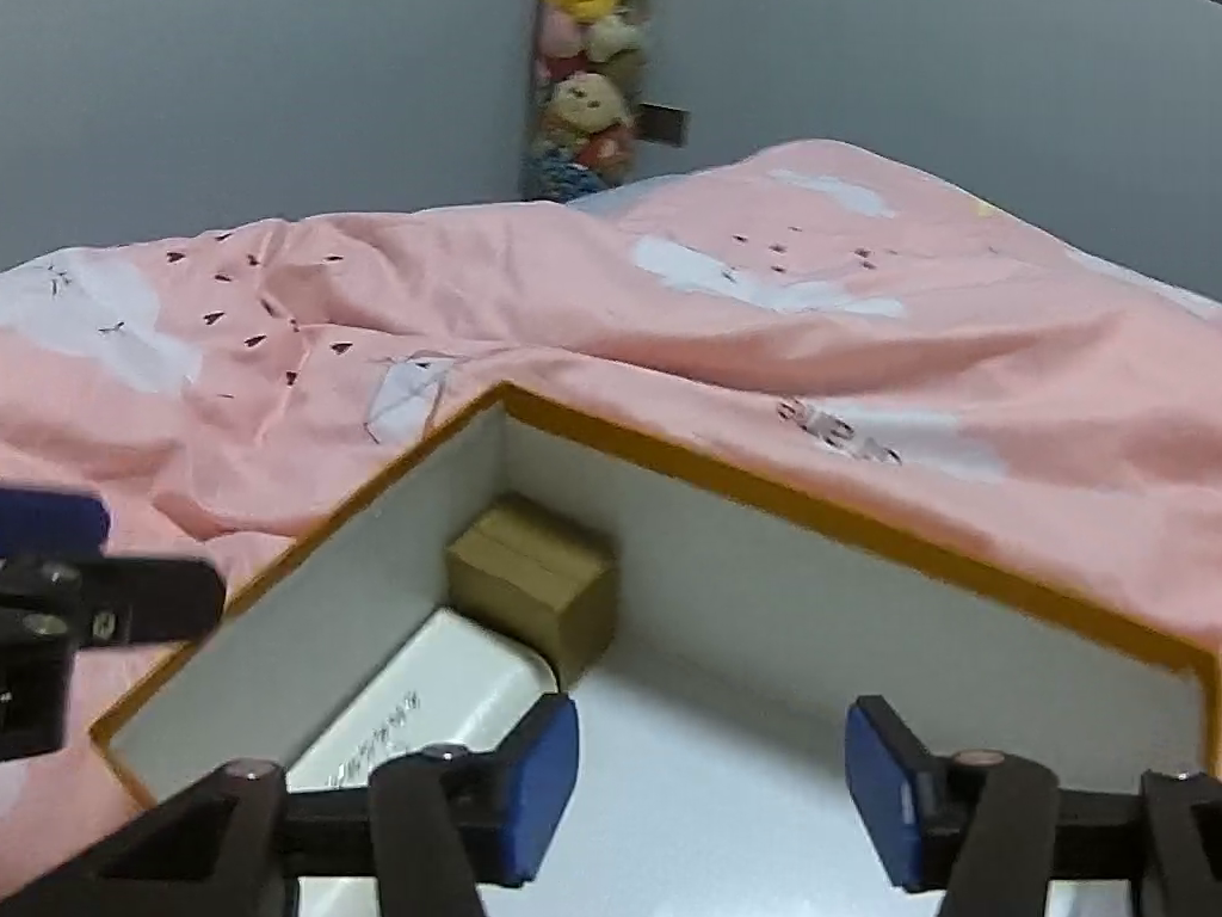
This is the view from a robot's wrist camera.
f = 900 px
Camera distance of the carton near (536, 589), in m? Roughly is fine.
0.36 m.
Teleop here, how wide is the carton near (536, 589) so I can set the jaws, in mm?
82 mm.
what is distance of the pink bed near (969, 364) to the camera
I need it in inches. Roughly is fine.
24 in.
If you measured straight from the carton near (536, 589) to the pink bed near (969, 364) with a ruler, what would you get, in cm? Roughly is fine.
37 cm.
